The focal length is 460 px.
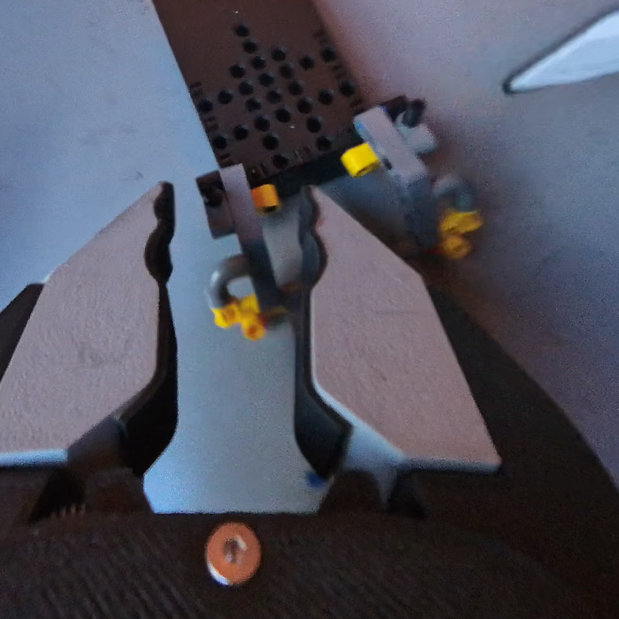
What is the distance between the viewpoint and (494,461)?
72mm

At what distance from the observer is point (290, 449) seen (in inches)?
6.69

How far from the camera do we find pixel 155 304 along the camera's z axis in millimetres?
85

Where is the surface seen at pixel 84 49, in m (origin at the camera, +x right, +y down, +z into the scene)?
(-0.104, -0.119, 0.181)

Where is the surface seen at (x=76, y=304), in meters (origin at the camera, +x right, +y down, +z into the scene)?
(-0.045, -0.001, 0.083)

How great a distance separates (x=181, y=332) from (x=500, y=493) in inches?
5.01

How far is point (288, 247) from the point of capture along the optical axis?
17.6 centimetres

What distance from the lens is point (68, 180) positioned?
175mm

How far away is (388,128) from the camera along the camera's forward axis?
0.480 feet

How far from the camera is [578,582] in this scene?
0.063 m

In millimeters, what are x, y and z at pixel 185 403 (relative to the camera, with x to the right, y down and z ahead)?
(-47, 33, 169)

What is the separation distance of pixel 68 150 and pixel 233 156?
0.080 meters

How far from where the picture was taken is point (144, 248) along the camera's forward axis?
0.317 ft

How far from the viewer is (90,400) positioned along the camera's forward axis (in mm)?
69
